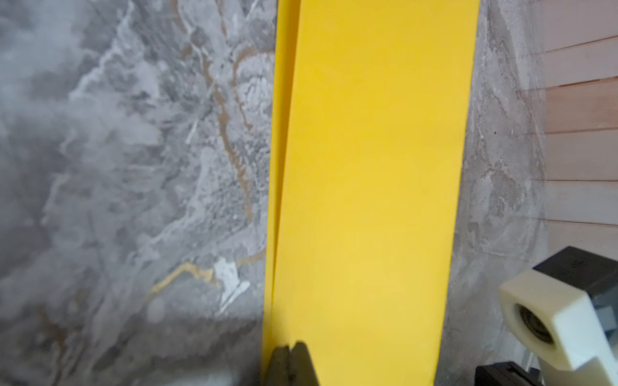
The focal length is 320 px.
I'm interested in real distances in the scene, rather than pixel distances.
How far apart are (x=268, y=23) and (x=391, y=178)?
77 millimetres

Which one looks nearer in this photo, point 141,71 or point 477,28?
point 141,71

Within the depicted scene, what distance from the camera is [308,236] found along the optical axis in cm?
10.5

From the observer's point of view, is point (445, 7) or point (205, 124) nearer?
point (205, 124)

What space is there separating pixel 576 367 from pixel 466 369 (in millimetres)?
98

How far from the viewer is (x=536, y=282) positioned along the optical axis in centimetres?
16.7

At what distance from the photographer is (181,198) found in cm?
7.4

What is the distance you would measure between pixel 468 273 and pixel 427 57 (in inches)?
5.67

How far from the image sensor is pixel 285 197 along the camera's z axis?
97mm

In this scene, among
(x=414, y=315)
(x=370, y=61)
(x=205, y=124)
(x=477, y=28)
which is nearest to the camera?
(x=205, y=124)

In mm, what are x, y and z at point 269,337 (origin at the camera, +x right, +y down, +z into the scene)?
(-12, 39, 97)

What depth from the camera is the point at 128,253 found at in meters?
0.066

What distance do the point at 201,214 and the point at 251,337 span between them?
0.037 metres

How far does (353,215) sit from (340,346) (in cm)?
4.4

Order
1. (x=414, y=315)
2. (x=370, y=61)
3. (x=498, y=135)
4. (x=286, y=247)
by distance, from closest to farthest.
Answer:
(x=286, y=247) → (x=370, y=61) → (x=414, y=315) → (x=498, y=135)

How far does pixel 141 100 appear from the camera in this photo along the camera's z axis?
66 millimetres

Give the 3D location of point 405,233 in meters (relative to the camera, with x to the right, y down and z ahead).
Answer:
(0.042, 0.017, 0.148)

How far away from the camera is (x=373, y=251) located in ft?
0.428

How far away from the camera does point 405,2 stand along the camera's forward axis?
0.136 metres

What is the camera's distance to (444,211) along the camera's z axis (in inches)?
7.05

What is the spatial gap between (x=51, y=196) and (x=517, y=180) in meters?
0.372

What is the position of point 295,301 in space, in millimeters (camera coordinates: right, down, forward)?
(-5, 31, 103)

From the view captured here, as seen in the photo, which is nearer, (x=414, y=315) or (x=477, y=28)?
(x=414, y=315)
